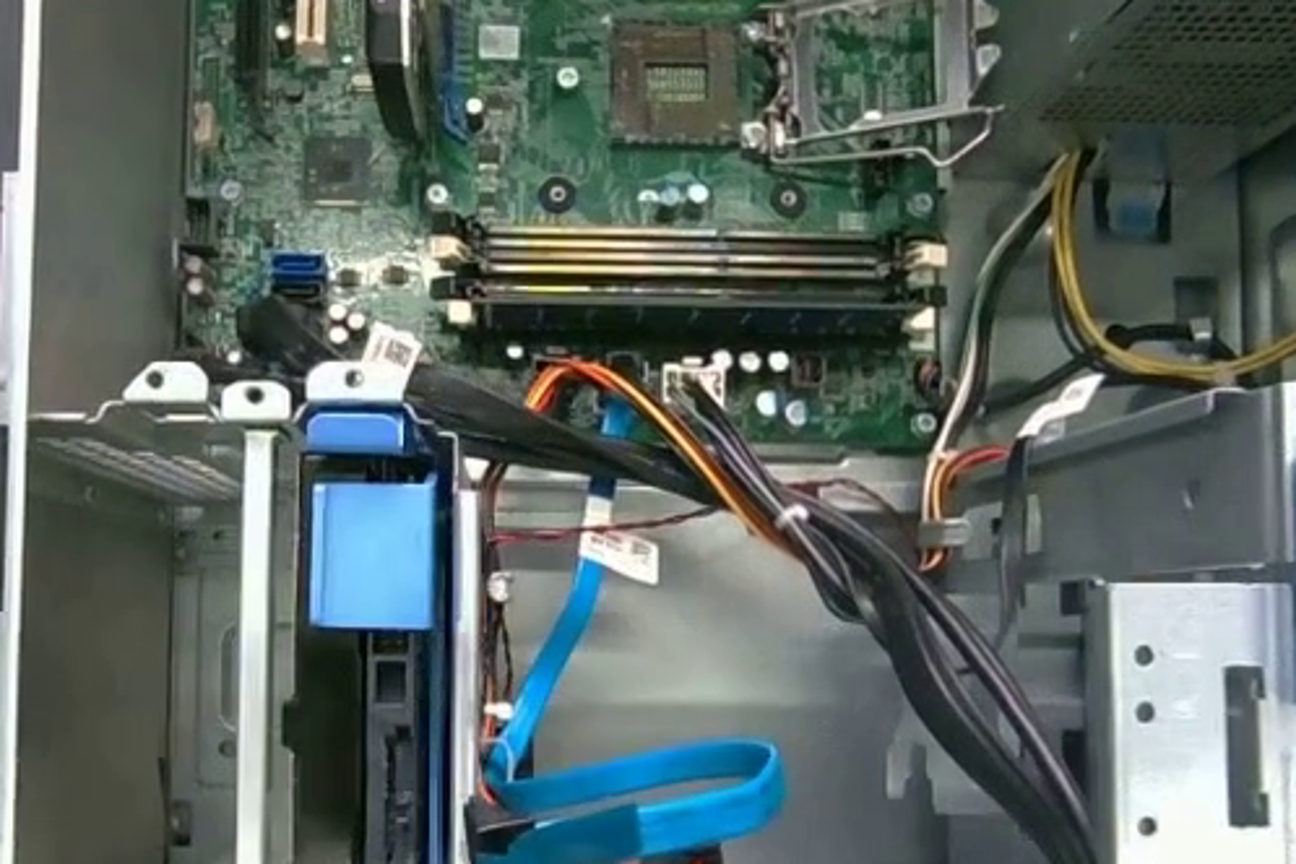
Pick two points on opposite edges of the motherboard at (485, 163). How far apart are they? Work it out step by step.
Actual span ≈ 24.3 cm
Edge pixels: (190, 146), (940, 191)
Span in pixels = sqrt((940 - 190)^2 + (191 - 146)^2) = 751 px
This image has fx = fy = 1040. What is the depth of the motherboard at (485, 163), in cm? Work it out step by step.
Depth = focal length * actual span / span in pixels = 1040 * 24.3 / 751 = 33.7 cm
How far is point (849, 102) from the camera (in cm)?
33.4
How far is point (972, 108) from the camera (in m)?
0.311
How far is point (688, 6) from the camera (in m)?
0.336
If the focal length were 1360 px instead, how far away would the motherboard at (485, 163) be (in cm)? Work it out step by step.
Depth = focal length * actual span / span in pixels = 1360 * 24.3 / 751 = 44.0 cm
